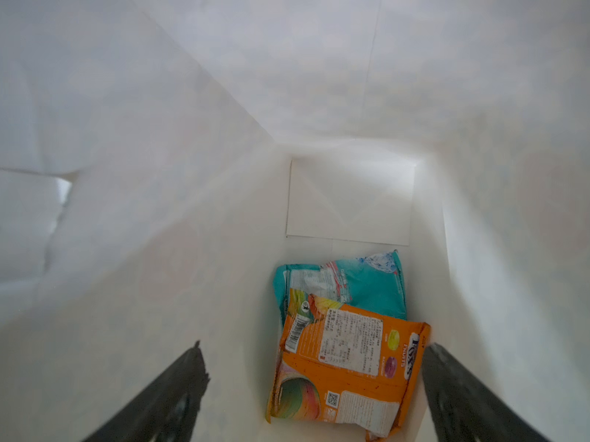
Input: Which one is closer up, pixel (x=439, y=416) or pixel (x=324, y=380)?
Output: Pixel (x=439, y=416)
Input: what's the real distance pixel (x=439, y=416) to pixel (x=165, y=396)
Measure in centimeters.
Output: About 8.7 cm
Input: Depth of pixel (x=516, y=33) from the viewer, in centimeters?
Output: About 7.2 cm
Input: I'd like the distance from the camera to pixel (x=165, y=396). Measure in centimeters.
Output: About 7.4 cm
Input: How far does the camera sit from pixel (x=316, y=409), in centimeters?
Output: About 24.6 cm
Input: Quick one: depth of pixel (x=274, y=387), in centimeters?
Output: About 26.3 cm
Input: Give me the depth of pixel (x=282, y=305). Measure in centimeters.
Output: About 27.9 cm
